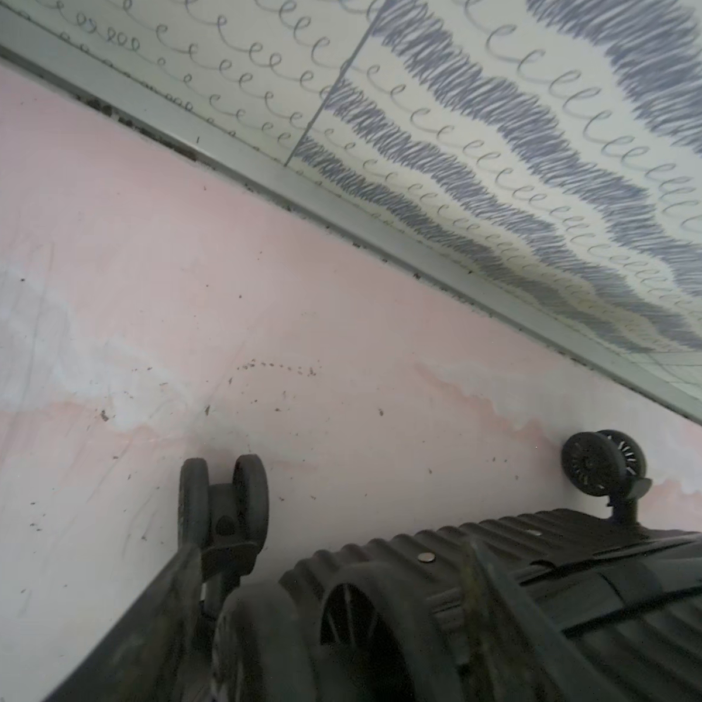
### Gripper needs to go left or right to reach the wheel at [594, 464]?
right

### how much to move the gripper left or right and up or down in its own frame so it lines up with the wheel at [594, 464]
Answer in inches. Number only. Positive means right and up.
(8.9, -6.1)

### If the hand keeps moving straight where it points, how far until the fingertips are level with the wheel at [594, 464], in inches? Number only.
7.8

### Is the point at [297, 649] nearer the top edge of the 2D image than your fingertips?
no

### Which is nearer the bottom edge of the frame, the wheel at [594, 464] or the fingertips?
the fingertips

